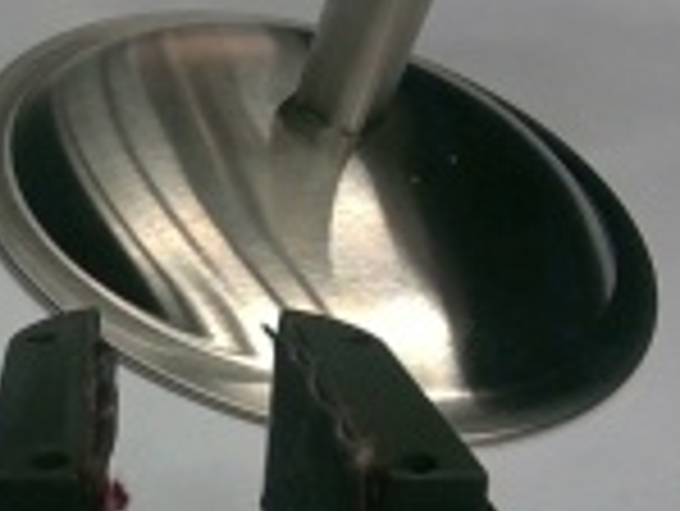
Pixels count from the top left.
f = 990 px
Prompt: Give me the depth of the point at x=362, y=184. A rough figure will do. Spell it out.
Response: twenty-two centimetres

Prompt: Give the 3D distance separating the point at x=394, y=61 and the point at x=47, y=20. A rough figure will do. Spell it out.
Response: ten centimetres

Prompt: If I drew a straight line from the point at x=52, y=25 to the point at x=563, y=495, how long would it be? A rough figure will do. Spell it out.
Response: seventeen centimetres

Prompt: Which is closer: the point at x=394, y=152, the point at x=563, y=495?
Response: the point at x=563, y=495

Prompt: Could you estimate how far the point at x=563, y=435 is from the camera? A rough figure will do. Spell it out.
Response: nineteen centimetres

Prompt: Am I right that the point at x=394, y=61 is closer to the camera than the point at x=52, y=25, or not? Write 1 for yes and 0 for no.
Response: 1

